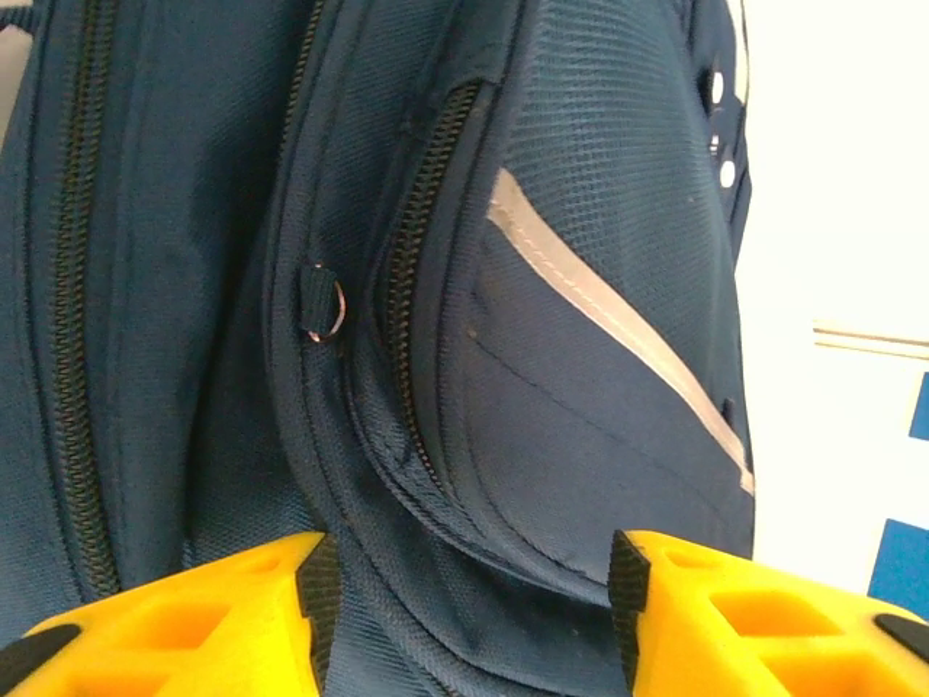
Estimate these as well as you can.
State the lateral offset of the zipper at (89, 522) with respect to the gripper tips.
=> Left by 6.6cm.
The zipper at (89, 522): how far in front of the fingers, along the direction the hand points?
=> 0.5cm.
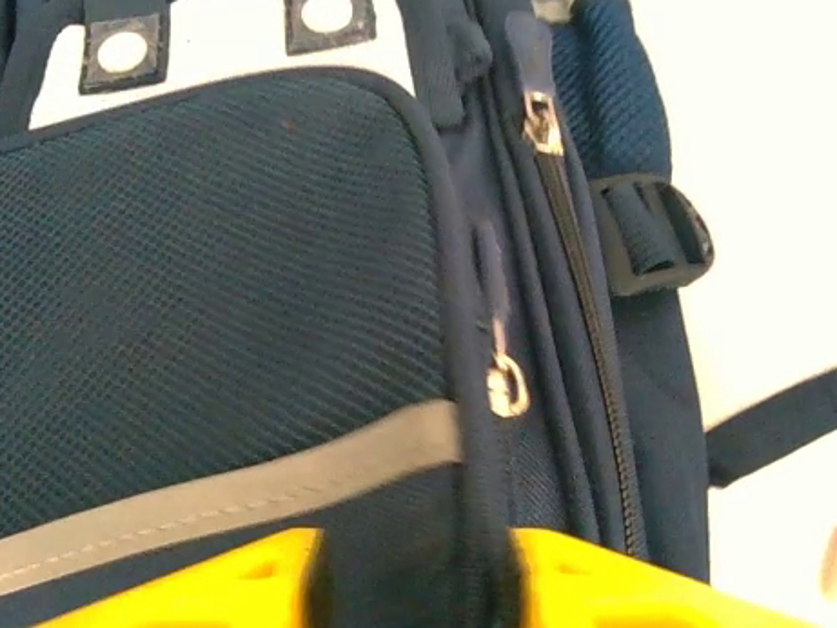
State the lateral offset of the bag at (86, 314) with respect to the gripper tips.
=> Left by 5.7cm.
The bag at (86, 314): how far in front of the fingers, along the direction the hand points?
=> 4.1cm.
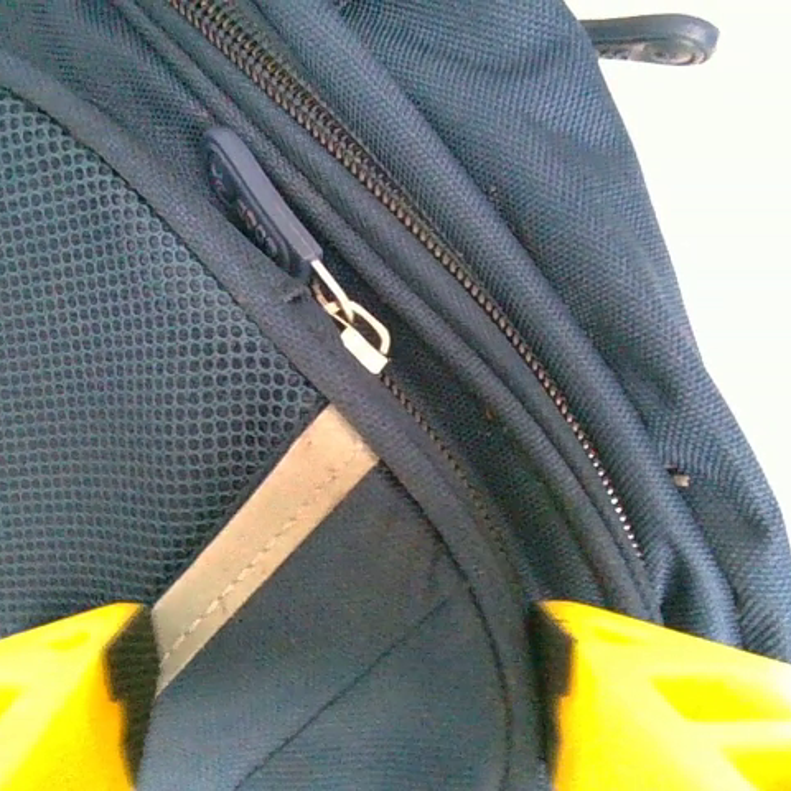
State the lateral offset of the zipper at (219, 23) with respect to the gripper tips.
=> Left by 1.8cm.
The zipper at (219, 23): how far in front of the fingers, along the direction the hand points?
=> 4.0cm.
